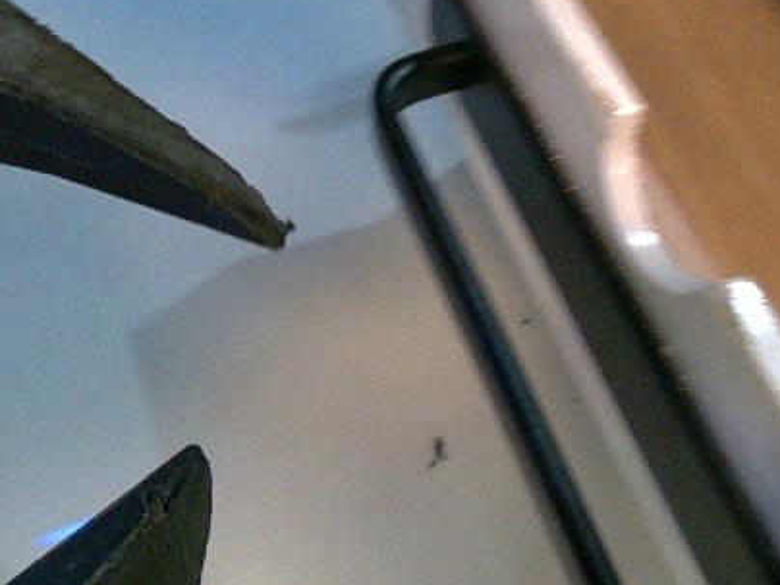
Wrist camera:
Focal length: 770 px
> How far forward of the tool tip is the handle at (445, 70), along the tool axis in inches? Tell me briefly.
About 5.3in along the axis.
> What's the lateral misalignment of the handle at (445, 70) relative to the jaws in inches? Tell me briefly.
Probably 0.5in left.
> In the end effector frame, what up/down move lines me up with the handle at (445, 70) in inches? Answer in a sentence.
It's 0.8in up.
